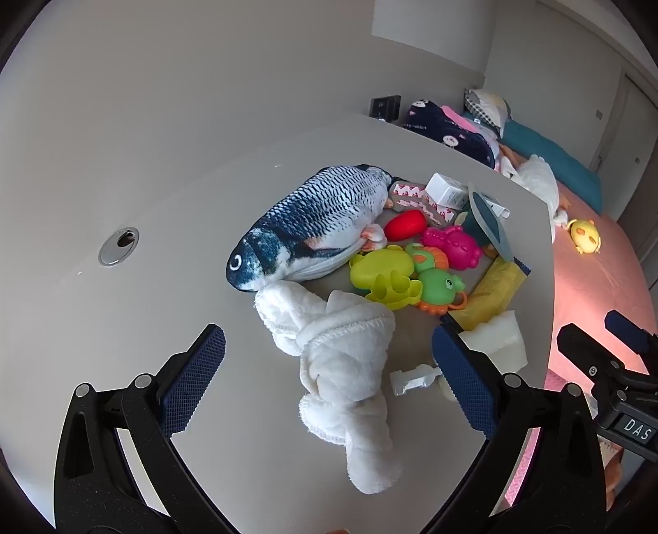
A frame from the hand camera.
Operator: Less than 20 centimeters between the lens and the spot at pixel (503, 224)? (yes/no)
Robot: no
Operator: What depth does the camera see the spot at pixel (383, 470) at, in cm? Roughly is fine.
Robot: Maybe 10 centimeters.
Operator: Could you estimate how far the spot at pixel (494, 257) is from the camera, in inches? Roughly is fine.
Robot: The camera is 10 inches from the spot at pixel (494, 257).
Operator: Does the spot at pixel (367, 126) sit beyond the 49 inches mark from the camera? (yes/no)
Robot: no
